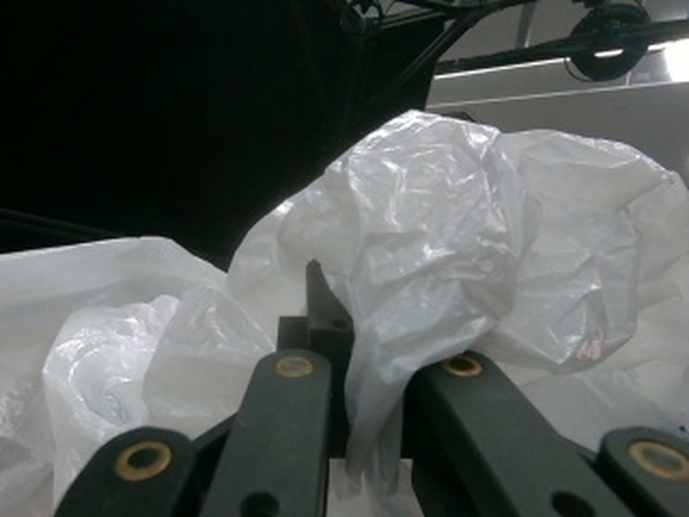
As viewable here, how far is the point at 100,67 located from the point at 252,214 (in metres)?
0.61

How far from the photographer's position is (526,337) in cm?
8.6

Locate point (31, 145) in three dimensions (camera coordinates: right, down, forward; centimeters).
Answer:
(-68.5, -24.8, 96.4)

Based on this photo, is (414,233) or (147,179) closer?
(414,233)

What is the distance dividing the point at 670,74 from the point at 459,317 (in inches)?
105.31

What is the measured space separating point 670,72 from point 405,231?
8.757ft

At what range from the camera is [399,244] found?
83mm

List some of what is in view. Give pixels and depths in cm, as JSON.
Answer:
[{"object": "bag", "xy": [375, 397], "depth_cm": 7.4}]

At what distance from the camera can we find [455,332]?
7.7cm

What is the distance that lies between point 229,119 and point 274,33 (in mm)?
296

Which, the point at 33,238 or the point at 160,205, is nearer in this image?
the point at 33,238

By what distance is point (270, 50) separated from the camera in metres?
1.38

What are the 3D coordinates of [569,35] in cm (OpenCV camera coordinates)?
(76.3, -76.0, 165.5)

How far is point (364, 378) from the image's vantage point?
0.08 m

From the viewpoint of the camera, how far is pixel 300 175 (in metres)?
1.60

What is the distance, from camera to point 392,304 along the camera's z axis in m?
0.08

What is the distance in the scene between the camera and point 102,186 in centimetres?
110.5

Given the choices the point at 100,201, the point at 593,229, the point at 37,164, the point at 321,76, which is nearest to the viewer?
the point at 593,229
